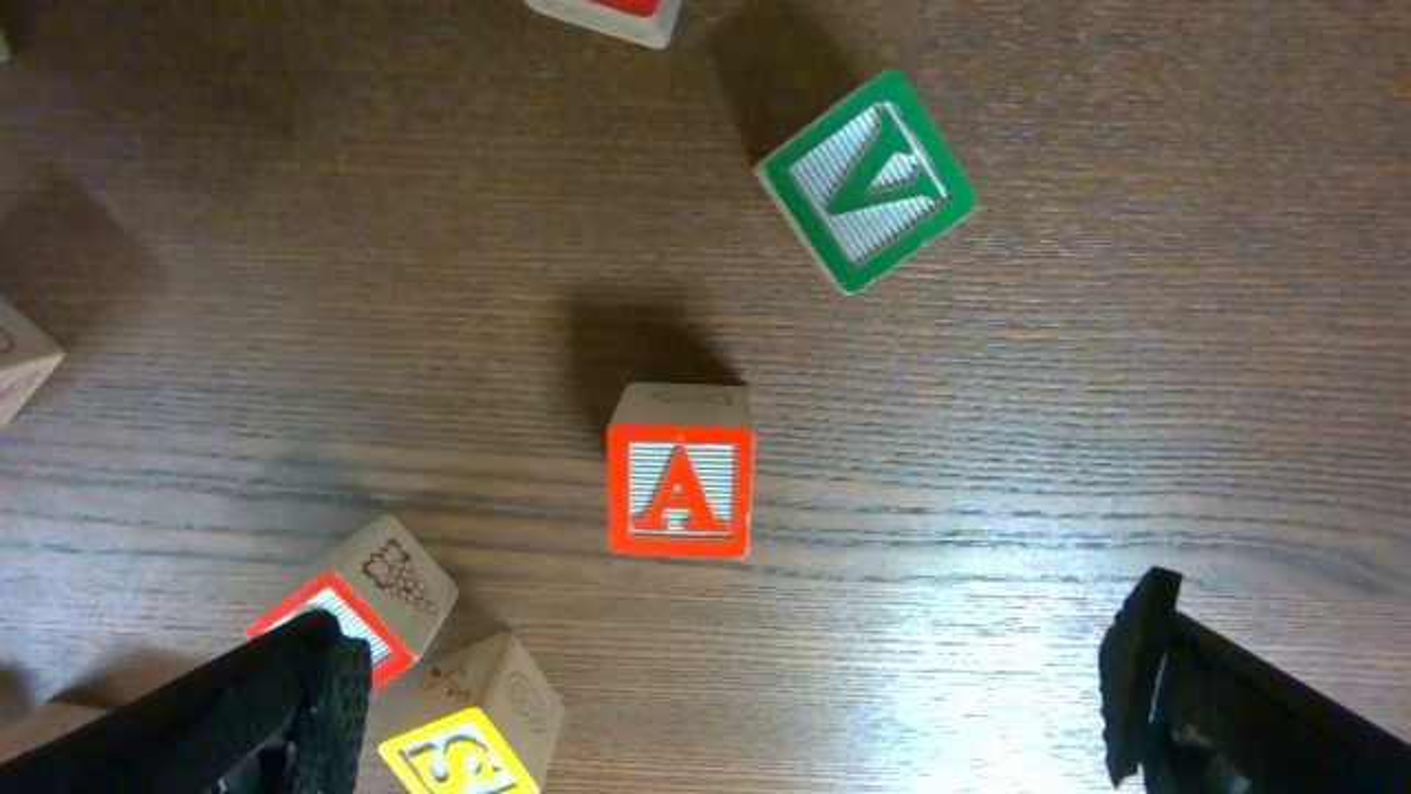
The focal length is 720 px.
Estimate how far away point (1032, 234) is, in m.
0.165
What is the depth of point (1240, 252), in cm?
16.6
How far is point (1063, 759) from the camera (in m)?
0.209
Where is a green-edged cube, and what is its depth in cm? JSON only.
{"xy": [865, 179], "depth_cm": 13.3}
